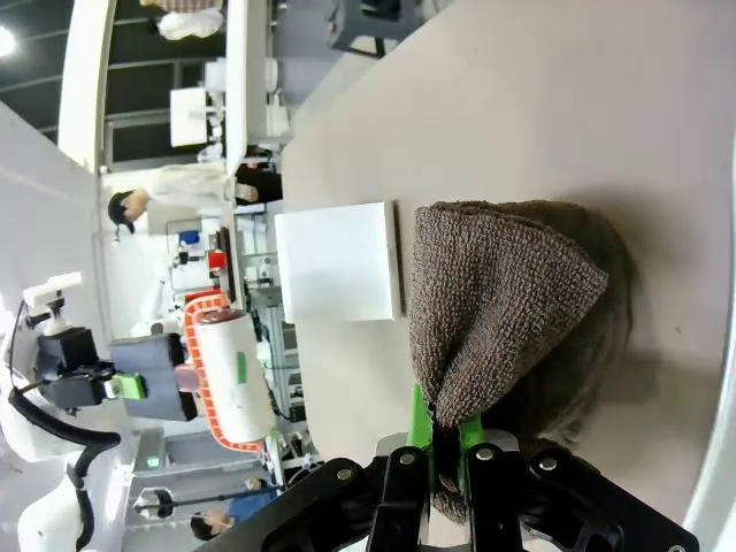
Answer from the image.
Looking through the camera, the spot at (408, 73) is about 31.0 centimeters away.
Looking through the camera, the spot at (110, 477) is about 358.2 centimeters away.
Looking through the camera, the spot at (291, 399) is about 206.1 centimeters away.
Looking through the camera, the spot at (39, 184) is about 294.8 centimeters away.
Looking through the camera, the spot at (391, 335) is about 40.3 centimeters away.
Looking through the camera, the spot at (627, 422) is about 16.2 centimeters away.
